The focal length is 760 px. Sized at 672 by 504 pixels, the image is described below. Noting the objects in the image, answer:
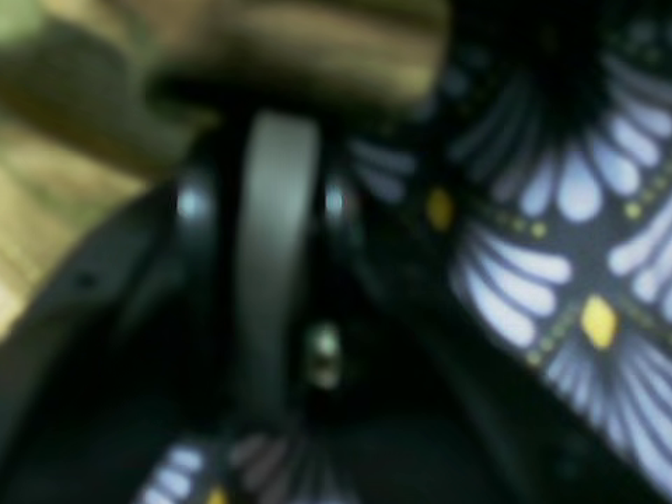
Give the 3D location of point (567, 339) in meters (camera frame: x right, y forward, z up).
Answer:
(0.034, 0.119, -0.013)

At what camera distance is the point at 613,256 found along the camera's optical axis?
119 millimetres

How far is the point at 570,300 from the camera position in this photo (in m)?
0.12

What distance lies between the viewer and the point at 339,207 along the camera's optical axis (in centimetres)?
9.9

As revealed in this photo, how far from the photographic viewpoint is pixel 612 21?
0.12 m

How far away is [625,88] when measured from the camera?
12.1 centimetres

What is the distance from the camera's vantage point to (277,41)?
99mm

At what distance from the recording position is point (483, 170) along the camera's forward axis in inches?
4.92

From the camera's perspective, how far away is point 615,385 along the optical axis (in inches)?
4.62

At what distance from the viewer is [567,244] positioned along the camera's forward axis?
121 mm
